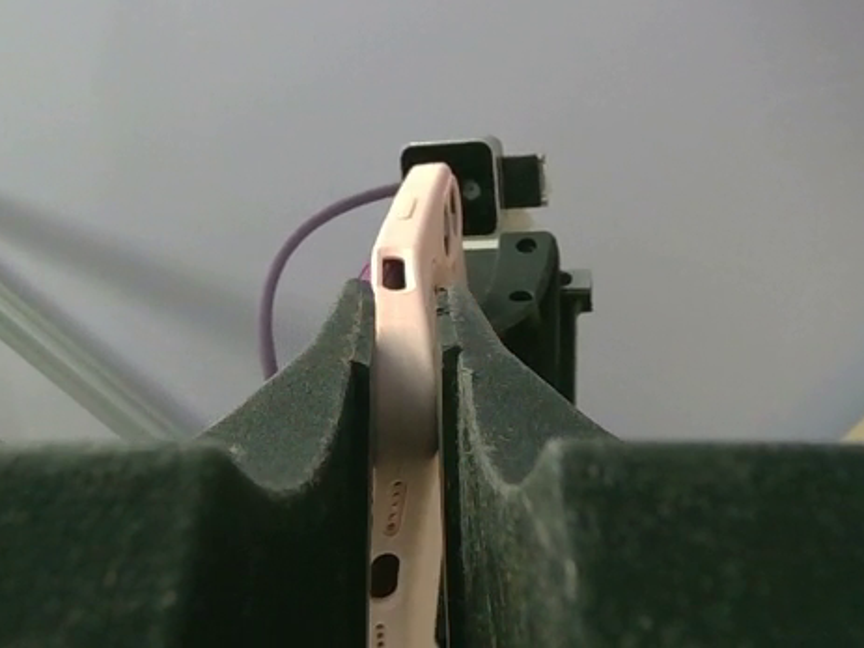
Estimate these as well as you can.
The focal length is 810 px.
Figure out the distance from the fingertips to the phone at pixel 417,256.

Around 0.016 metres.

